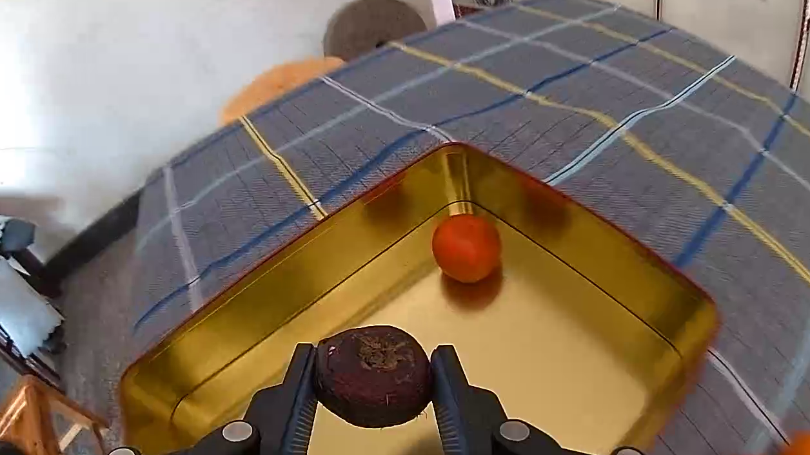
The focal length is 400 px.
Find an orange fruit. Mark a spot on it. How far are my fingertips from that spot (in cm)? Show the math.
Where the fingertips would meet: at (377, 363), depth ~ 12.9 cm
Orange fruit: at (467, 242), depth ~ 19.9 cm
Forward = object depth - fingertip depth = 19.9 - 12.9 = 7.0 cm
Right of the fingertips ~ 4.6 cm
Down from the fingertips ~ -4.3 cm
Straight-line distance = sqrt(forward**2 + right**2 + down**2) = sqrt(7.0**2 + 4.6**2 + (-4.3)**2) = 9.4 cm
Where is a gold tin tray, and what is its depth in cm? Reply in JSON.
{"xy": [589, 335], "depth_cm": 17.2}
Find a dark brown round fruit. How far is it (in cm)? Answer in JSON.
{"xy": [374, 379], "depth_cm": 10.2}
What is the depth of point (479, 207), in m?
0.242
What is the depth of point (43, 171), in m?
1.224
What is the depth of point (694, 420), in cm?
12.7
